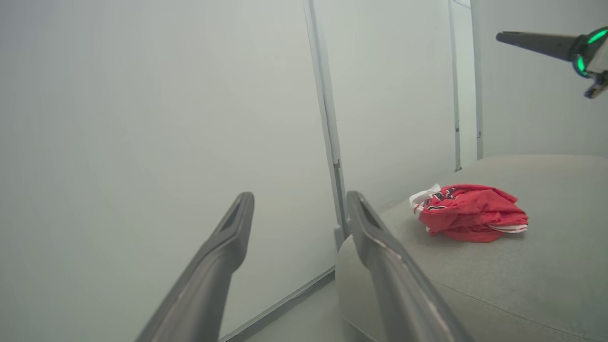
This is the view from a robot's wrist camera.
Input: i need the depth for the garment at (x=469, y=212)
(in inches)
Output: ~17 inches.
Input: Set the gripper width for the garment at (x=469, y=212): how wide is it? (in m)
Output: ~0.12 meters.
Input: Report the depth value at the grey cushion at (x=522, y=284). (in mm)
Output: ~315 millimeters.
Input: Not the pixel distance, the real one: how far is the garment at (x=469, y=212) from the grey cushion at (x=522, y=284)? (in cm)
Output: ~14 centimeters.
